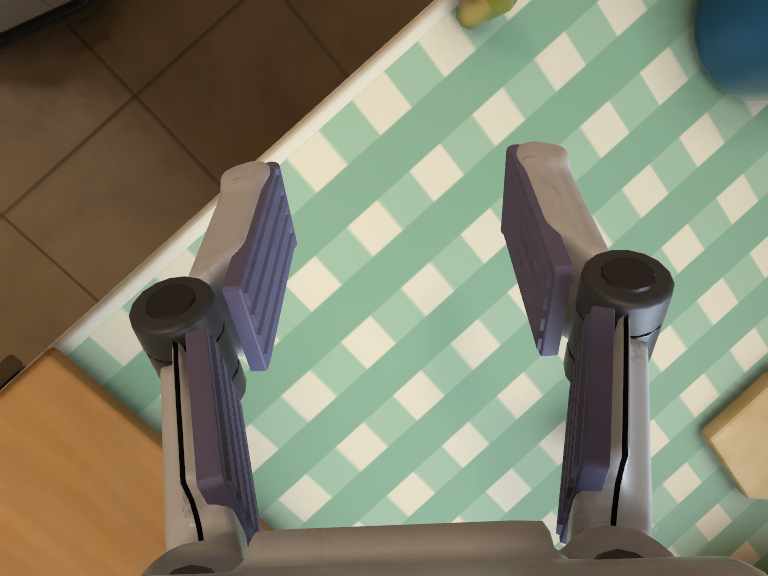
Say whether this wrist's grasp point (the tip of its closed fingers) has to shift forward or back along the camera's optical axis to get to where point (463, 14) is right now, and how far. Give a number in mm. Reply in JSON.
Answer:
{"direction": "forward", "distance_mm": 190}

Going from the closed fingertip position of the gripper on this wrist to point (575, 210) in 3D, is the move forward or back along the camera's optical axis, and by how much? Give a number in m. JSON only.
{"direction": "back", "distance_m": 0.021}

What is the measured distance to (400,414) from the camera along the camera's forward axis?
387 millimetres

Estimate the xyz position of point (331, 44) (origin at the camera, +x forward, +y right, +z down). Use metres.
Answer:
(1.041, -0.092, -0.429)

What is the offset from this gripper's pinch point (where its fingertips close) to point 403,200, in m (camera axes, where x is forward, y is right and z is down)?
(0.219, 0.009, -0.038)

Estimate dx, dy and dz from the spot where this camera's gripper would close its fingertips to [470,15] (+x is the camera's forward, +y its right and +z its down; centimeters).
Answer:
(18.4, 4.4, -13.3)

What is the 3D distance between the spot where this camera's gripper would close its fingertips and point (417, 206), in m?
0.225

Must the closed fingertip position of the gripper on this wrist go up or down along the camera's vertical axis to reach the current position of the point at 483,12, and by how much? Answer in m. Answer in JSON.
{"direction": "up", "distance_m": 0.128}

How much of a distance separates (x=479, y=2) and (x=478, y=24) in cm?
2.4

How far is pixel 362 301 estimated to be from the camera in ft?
1.193

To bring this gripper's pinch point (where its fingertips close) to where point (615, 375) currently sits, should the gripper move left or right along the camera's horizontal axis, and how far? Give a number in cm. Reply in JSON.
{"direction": "right", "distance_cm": 3.1}

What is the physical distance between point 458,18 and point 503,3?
49 mm

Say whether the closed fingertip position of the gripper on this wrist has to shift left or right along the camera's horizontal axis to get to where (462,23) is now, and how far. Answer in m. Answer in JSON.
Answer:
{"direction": "right", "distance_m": 0.042}

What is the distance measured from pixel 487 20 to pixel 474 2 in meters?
0.012

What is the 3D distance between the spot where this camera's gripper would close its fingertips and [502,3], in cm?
20.7

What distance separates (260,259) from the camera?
11.8 cm

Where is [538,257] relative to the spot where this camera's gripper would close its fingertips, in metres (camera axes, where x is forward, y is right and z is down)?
(-0.025, 0.026, 0.008)

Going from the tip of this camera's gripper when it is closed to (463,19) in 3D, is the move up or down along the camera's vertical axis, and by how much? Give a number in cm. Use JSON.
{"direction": "up", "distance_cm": 13.6}

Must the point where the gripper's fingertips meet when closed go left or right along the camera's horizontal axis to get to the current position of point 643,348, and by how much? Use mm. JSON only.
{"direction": "right", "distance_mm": 40}

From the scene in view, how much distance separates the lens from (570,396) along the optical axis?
106mm
